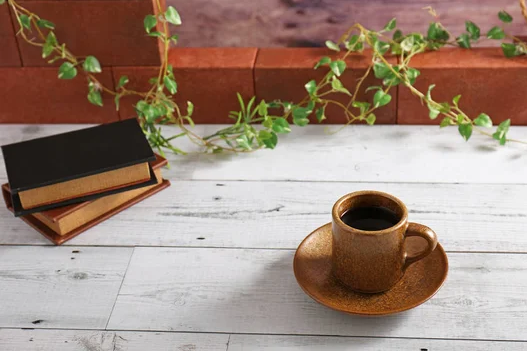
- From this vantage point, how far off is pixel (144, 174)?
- ~1188 mm
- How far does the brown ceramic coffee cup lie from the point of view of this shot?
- ~1013 mm
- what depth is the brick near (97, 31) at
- ~1333 mm
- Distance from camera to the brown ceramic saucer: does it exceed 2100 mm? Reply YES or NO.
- NO
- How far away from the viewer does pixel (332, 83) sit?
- ~1319 mm
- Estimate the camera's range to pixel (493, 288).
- ~1059 mm
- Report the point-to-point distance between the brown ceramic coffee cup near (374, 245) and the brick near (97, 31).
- ~505 mm
